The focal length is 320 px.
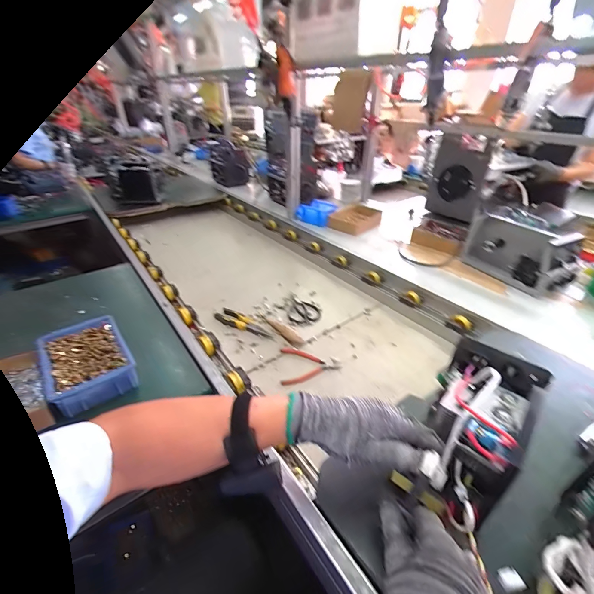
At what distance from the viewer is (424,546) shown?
30.2 centimetres

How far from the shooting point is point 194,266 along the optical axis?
169.1 cm

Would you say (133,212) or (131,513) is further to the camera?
(133,212)

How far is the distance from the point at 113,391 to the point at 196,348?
17.1cm

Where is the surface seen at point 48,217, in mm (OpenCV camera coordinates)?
(-1034, -330, 1316)

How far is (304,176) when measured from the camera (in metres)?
1.572

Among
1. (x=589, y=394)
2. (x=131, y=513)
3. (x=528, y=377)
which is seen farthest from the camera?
(x=131, y=513)

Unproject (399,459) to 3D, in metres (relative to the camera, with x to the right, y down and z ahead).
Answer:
(0.113, 0.179, 0.348)

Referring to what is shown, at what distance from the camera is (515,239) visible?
37.01 inches

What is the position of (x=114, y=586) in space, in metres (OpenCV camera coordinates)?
(-0.483, 0.765, 0.834)

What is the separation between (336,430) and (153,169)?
1422 mm

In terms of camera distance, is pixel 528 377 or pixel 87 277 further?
pixel 87 277

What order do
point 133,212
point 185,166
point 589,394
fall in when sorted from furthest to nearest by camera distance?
point 185,166
point 133,212
point 589,394

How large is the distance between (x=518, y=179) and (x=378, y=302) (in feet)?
2.982

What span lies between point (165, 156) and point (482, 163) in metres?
2.088

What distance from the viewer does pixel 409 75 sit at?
134.0 cm

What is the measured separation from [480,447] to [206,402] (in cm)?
30.7

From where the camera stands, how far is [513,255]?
948 millimetres

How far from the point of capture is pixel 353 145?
212.8 cm

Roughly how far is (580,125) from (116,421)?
1.998 meters

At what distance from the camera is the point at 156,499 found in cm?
99.1

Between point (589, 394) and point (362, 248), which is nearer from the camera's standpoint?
point (589, 394)

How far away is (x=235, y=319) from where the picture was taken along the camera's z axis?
86.2 centimetres
